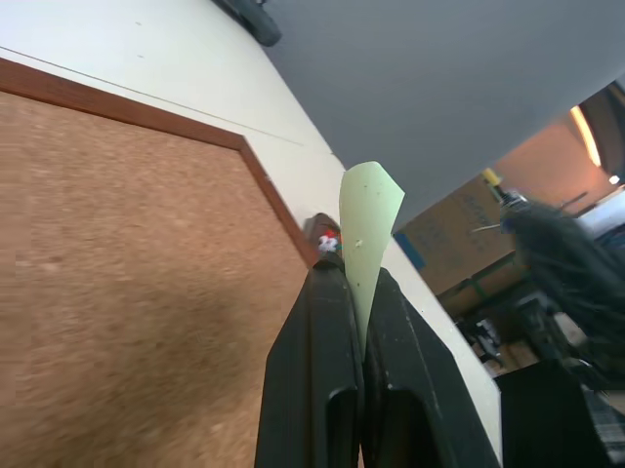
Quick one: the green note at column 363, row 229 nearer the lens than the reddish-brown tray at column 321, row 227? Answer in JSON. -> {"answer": true}
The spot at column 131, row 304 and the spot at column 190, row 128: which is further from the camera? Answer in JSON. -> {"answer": "spot at column 190, row 128"}
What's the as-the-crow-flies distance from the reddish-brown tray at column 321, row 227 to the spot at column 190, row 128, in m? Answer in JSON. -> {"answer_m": 0.127}
